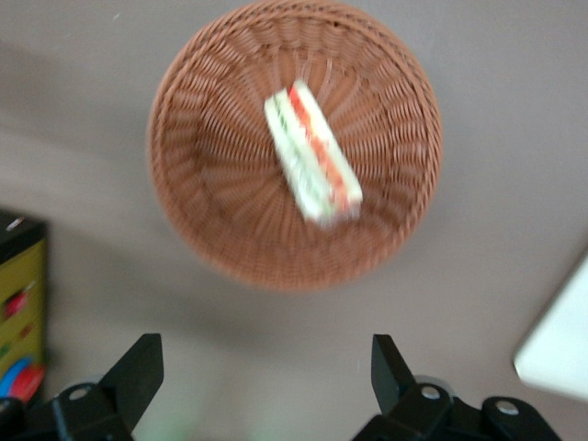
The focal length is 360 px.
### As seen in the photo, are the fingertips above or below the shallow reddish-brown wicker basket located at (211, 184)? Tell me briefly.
The fingertips appear below the shallow reddish-brown wicker basket located at (211, 184) in the photo.

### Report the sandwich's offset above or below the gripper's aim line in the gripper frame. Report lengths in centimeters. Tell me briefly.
I'd say 9.1 cm up.

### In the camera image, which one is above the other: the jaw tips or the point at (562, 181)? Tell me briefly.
In the camera image, the point at (562, 181) is above the jaw tips.

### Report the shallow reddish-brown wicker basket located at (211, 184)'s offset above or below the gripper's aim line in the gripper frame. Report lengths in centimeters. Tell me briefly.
I'd say 5.8 cm up.

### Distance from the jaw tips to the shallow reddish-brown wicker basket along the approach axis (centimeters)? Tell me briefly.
Something like 25.8 cm.

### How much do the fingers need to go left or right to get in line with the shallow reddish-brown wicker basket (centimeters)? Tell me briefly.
Should be 8.3 cm left.

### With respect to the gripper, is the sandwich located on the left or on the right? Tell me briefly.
That's right.

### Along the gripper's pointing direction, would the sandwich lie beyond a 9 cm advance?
yes

